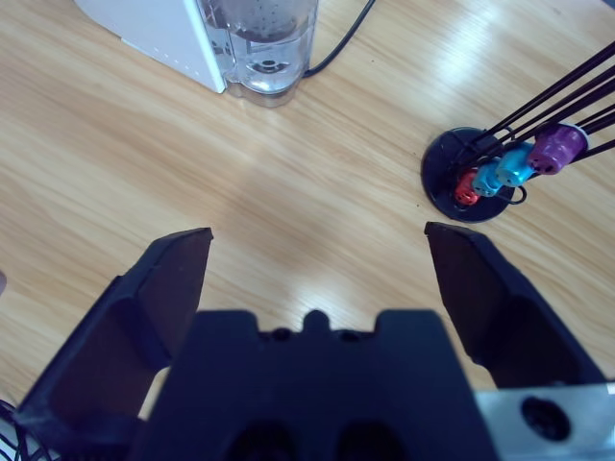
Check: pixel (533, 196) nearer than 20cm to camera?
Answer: no
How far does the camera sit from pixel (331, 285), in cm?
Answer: 30.4
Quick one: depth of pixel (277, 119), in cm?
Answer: 31.4
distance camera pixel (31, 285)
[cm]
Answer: 27.2
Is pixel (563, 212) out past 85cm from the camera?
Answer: no
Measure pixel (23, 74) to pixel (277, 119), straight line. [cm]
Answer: 27.6
